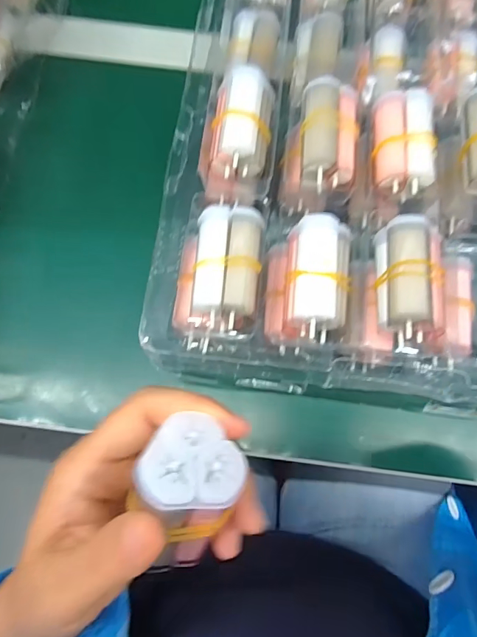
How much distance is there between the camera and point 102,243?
444 millimetres

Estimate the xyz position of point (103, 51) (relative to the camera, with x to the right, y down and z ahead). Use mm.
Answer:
(-120, -240, 408)

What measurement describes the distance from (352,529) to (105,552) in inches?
12.04

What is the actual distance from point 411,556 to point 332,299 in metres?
0.27

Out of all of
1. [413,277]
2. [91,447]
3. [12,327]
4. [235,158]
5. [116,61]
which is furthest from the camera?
[116,61]

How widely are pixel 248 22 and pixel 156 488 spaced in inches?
13.37

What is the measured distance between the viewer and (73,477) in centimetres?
17.5

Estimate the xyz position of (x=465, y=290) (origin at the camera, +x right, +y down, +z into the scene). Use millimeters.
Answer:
(145, -17, 274)

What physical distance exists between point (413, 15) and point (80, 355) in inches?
16.48

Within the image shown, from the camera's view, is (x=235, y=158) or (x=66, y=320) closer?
(x=235, y=158)

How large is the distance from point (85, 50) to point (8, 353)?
270mm

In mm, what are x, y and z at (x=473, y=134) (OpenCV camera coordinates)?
(146, -113, 267)

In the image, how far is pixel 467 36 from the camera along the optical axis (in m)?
0.33

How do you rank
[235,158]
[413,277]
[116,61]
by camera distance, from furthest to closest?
[116,61]
[235,158]
[413,277]

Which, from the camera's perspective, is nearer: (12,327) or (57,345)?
(12,327)

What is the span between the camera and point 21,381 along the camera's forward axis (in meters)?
0.38

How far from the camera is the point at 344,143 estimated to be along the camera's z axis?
269mm

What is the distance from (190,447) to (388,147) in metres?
0.22

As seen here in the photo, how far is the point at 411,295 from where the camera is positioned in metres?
0.24

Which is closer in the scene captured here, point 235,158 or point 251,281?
point 251,281

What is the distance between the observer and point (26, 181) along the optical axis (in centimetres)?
36.4

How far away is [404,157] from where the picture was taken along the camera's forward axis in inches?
10.34

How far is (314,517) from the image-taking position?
410 mm
